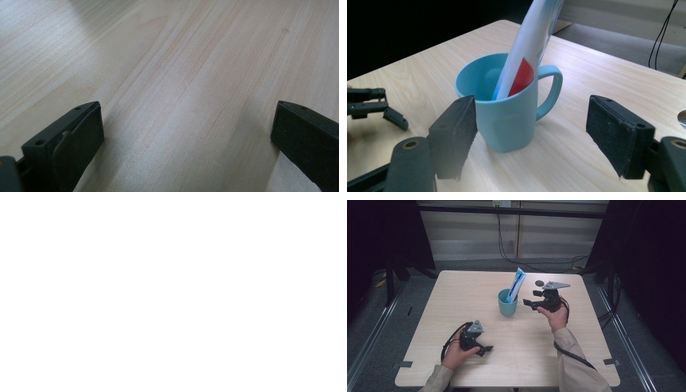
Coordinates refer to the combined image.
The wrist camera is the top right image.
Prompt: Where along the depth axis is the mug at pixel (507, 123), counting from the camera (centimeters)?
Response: Roughly 17.5 cm.

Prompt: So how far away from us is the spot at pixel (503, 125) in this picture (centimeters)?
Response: About 17.6 cm.

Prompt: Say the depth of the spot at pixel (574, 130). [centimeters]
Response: Estimated at 23.6 cm.

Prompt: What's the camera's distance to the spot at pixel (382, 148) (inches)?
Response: Close to 9.9 in.

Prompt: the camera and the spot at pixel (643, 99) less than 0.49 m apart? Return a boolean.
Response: true

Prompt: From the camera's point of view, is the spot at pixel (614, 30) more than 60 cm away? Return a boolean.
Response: true

